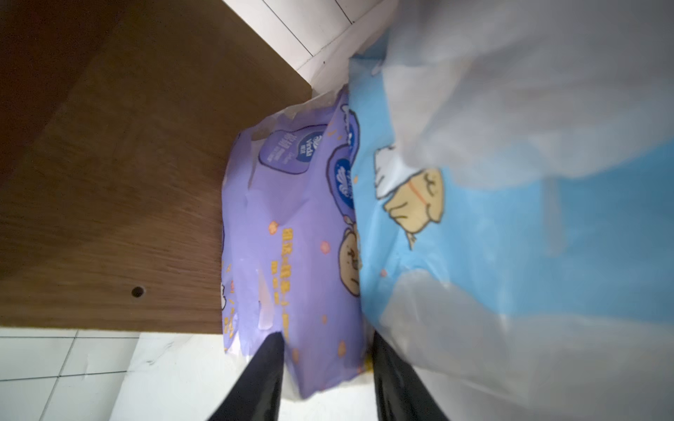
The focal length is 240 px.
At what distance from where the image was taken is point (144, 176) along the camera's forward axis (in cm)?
13.7

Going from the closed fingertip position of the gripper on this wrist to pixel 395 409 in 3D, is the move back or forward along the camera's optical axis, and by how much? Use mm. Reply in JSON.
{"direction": "back", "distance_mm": 23}

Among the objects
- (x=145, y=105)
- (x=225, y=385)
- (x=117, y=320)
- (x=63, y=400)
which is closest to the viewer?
(x=117, y=320)

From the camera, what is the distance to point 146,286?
0.12 metres

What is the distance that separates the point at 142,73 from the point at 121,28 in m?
0.03

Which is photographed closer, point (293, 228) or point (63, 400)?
point (293, 228)

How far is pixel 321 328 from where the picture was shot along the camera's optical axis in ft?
0.28

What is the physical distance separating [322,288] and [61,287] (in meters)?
0.12

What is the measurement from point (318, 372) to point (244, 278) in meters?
0.05

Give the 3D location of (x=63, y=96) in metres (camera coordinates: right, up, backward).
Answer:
(-0.135, 0.054, -0.119)

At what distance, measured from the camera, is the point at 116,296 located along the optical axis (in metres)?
0.12

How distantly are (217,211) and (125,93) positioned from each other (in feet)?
0.27

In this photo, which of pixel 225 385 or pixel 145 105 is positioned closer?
pixel 145 105

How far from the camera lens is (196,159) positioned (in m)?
0.16

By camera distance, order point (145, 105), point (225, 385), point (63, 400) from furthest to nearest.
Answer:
1. point (63, 400)
2. point (225, 385)
3. point (145, 105)

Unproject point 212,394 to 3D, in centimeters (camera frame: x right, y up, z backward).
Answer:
(-11.8, -17.2, -23.6)

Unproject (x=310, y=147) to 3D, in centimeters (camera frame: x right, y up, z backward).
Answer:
(-0.9, 2.6, -10.6)

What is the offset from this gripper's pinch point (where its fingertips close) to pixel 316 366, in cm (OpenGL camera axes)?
(-0.6, -0.1, 1.2)

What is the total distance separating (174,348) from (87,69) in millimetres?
354

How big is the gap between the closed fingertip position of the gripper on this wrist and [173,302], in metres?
0.10

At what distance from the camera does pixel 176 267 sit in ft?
0.45

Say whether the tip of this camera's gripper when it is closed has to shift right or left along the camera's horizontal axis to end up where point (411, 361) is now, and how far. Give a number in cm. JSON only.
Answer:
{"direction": "right", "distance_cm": 3.0}

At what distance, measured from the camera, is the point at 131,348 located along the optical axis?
19.80 inches

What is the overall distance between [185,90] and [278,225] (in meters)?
0.14

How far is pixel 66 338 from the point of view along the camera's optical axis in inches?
17.30

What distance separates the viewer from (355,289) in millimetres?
90
